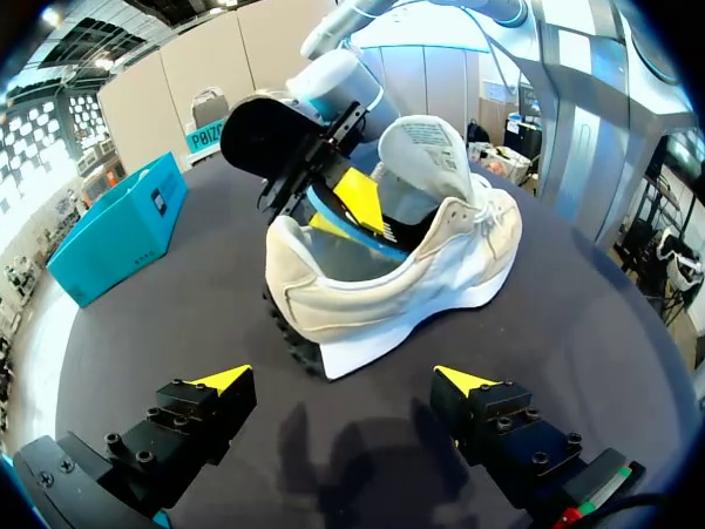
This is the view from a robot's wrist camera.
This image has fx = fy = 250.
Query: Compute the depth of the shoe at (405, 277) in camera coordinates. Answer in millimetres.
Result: Approximately 148 millimetres.
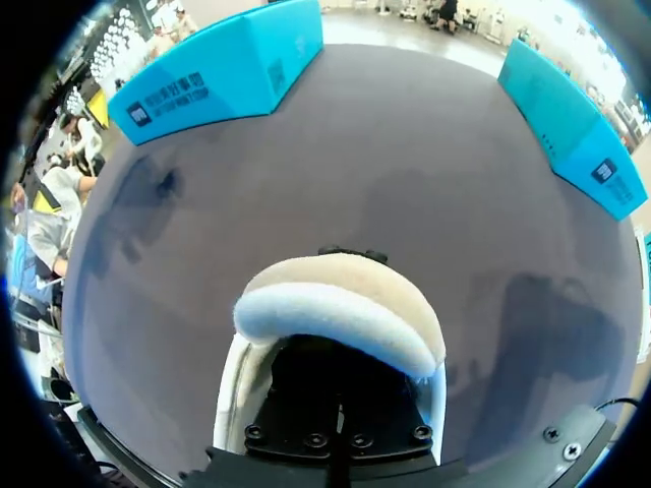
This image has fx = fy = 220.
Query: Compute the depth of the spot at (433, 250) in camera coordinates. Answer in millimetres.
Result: Approximately 156 millimetres.
